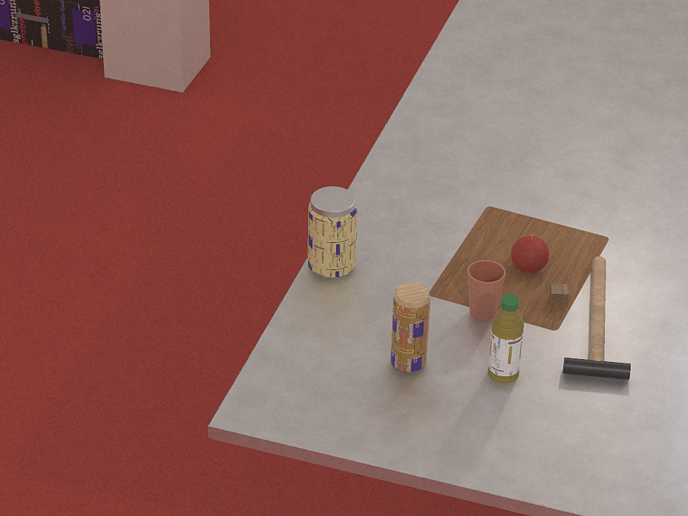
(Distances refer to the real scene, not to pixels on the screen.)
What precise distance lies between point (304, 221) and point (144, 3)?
0.82 metres

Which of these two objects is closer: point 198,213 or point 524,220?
point 524,220

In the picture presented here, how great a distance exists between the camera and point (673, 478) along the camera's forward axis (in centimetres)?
292.3

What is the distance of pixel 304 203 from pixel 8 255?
762mm

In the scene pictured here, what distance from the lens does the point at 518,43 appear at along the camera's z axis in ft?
13.18

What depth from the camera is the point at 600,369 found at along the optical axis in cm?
310.2

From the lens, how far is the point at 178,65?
16.896 feet

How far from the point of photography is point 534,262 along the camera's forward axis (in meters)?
3.31

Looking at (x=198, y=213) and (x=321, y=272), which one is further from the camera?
(x=198, y=213)

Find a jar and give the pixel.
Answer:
(410, 327)

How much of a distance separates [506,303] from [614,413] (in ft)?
0.83

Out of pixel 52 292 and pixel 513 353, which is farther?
pixel 52 292

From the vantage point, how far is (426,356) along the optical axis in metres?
3.11

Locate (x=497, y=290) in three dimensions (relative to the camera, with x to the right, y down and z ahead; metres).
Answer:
(0.263, 0.056, 3.193)

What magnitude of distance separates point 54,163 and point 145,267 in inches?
20.90

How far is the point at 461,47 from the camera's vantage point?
13.115 ft

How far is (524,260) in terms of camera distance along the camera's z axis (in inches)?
130.37

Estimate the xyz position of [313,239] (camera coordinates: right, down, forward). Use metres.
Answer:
(-0.054, -0.032, 3.287)

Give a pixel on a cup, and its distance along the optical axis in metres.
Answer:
(484, 289), 3.181 metres
